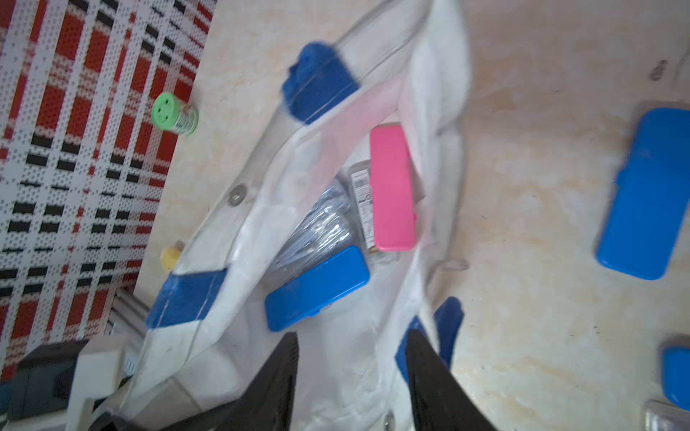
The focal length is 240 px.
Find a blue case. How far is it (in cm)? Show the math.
Location: (339, 276)
Opposite edges: (267, 319), (365, 261)
Size in the image = √((365 - 267)² + (319 - 261)²) = 114 px
Actual size ≈ 15.2 cm
Depth = focal length · actual size / size in the image = 240 · 15.2 / 114 = 32.0 cm
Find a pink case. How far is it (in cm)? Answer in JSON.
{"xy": [391, 181], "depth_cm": 30.6}
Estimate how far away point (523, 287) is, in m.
0.282
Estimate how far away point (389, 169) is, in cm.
30.9
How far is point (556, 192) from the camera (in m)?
0.281
